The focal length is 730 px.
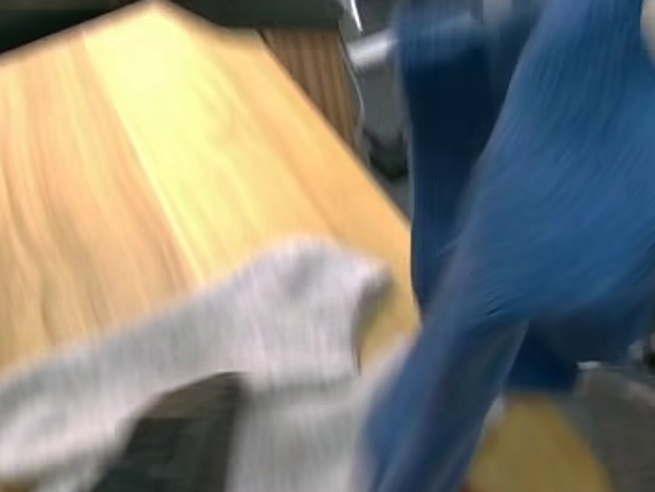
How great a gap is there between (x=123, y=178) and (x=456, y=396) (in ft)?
1.037

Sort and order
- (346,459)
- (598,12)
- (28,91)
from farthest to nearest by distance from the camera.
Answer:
1. (28,91)
2. (346,459)
3. (598,12)

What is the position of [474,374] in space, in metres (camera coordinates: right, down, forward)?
(0.030, 0.026, 0.143)

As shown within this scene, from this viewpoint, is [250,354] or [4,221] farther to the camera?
[4,221]

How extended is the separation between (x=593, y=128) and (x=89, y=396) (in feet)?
0.813

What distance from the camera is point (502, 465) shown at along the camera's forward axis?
26.3 centimetres

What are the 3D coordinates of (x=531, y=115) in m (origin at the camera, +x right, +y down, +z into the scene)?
(0.037, -0.023, 0.131)

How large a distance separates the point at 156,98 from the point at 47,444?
0.820 feet

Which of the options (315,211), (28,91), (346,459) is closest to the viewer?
(346,459)

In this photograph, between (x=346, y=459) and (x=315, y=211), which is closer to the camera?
(x=346, y=459)

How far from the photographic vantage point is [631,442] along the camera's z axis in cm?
9.1

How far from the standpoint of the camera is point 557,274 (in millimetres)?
123

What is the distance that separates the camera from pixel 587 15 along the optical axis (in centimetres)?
12.3

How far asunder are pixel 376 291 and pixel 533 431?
93mm

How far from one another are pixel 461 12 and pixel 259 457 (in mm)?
187

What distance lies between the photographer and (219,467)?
8.8 centimetres

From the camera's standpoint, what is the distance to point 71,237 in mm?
395

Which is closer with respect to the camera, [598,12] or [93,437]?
[598,12]

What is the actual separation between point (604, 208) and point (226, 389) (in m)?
0.071

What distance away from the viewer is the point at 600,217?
4.82 inches

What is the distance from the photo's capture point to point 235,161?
0.415 metres

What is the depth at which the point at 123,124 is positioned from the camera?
0.457 metres

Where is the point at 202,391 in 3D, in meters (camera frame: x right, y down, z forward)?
(-0.016, 0.019, 0.095)
